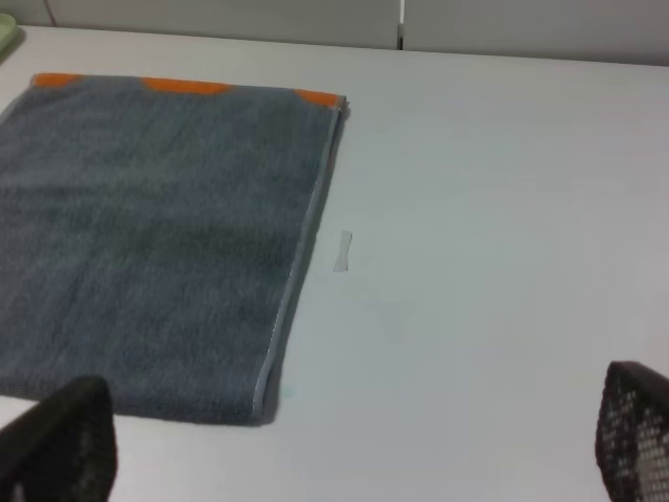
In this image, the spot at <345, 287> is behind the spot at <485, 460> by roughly 3.5 inches.
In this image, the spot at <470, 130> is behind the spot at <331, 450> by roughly 7.7 inches.
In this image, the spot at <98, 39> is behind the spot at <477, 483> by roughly 13.1 inches.
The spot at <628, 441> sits 4.0 inches from the camera.
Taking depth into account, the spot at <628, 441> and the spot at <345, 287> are 14.6 inches apart.
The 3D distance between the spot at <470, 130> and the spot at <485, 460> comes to 12.3 inches.
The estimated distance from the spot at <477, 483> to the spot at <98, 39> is 23.7 inches.
